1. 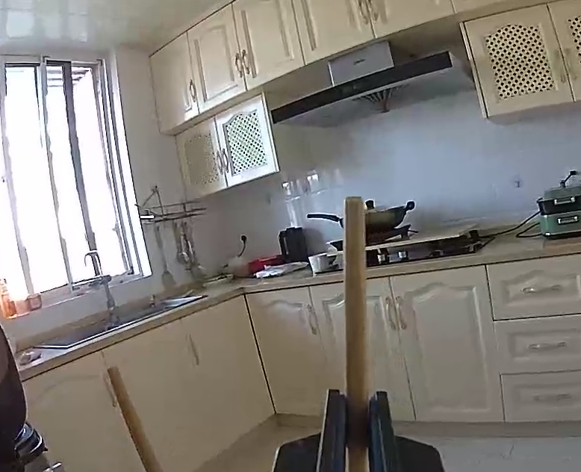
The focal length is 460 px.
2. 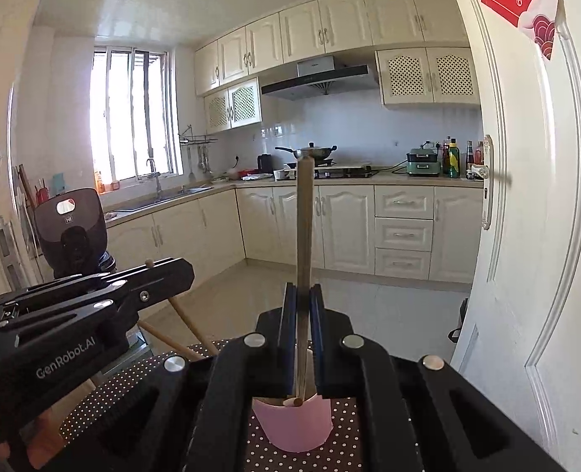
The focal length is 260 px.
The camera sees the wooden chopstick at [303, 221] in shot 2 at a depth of 0.1 metres.
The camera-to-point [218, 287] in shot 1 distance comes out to 2.4 metres.
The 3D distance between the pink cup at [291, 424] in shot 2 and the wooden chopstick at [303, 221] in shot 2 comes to 0.2 metres.
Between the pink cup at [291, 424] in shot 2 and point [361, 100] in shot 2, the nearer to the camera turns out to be the pink cup at [291, 424] in shot 2.
